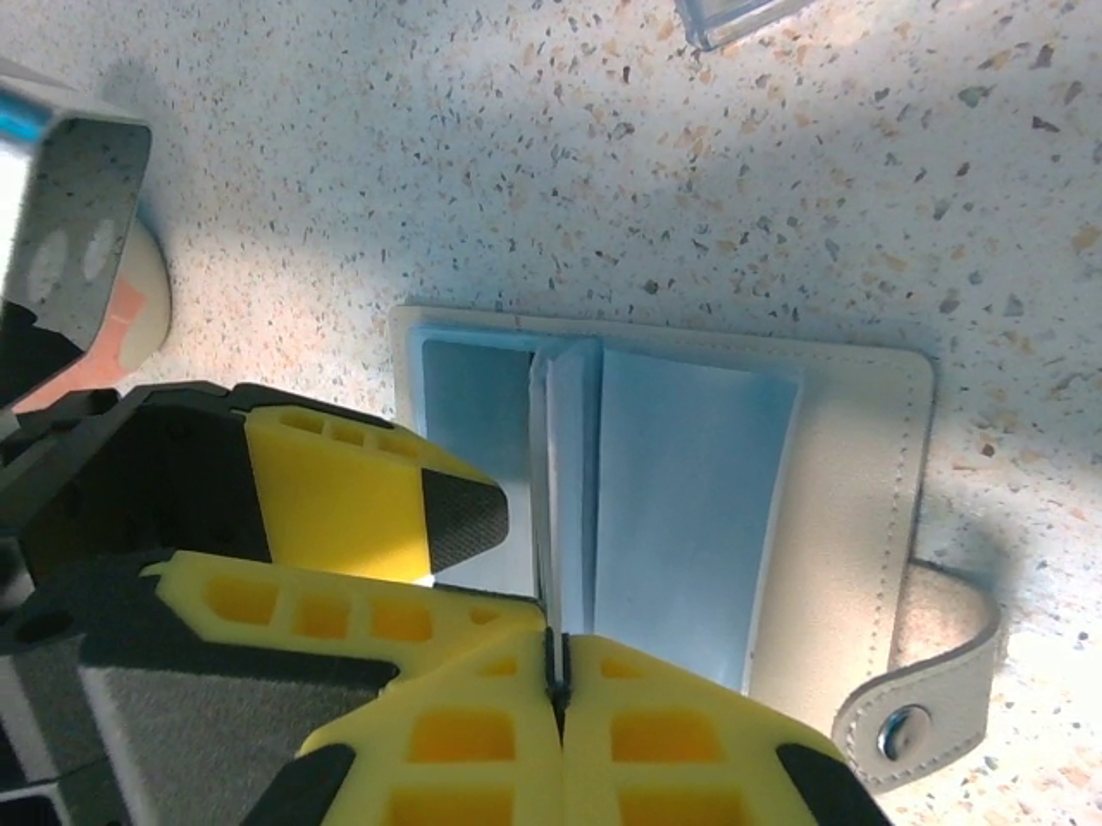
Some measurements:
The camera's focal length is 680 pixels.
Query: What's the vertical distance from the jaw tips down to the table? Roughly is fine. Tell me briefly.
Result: To bring its tips level with the table, the hand must descend 8cm.
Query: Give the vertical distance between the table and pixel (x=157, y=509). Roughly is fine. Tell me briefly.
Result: Relative to the table, the height of pixel (x=157, y=509) is 9cm.
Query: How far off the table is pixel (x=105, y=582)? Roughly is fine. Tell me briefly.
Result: Relative to the table, the height of pixel (x=105, y=582) is 11cm.
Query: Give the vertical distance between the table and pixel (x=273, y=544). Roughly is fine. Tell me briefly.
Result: Pixel (x=273, y=544) is 7cm above the table.
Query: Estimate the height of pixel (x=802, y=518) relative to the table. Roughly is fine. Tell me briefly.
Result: Pixel (x=802, y=518) is 0cm above the table.
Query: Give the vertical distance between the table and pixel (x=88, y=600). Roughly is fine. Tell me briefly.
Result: Relative to the table, the height of pixel (x=88, y=600) is 12cm.
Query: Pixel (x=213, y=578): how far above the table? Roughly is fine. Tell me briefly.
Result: Measured up from the table, pixel (x=213, y=578) is at 10cm.
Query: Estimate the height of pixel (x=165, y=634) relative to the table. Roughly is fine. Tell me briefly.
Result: Relative to the table, the height of pixel (x=165, y=634) is 11cm.
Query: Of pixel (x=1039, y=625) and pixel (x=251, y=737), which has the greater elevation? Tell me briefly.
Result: The one that's higher is pixel (x=251, y=737).
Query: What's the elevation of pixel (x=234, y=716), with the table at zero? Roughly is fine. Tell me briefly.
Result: Relative to the table, the height of pixel (x=234, y=716) is 11cm.
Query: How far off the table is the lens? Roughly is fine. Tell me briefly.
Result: The lens's height over the table is 14cm.
